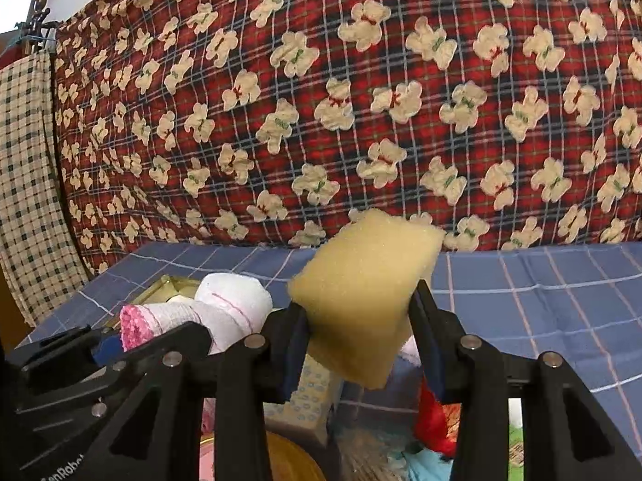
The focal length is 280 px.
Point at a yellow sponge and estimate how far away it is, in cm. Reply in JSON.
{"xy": [355, 288], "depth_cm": 9.4}
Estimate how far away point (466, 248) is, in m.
0.460
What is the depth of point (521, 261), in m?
0.398
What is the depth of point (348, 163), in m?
0.424
